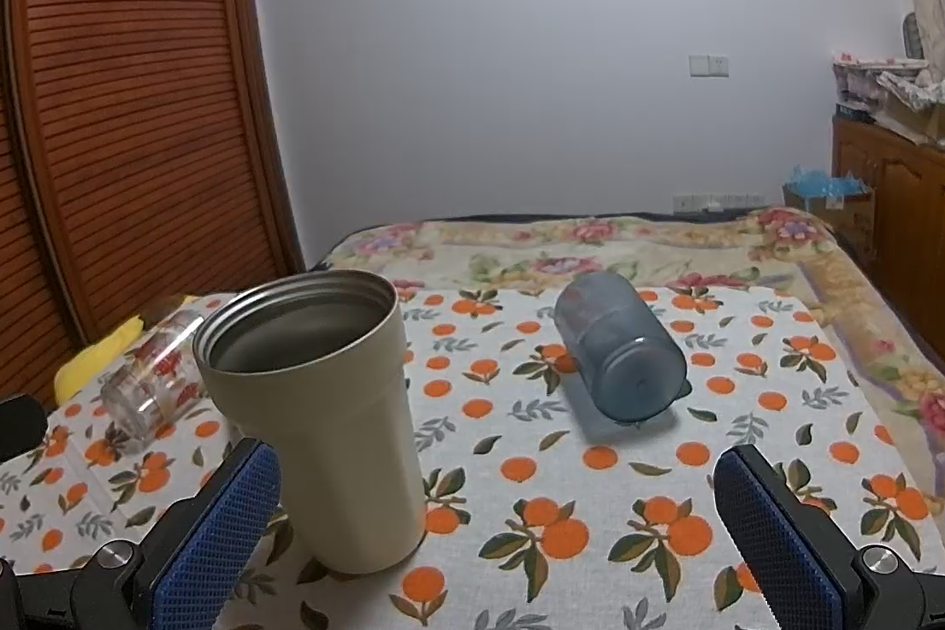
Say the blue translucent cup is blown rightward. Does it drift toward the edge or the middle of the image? The edge.
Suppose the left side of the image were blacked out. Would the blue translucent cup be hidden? No.
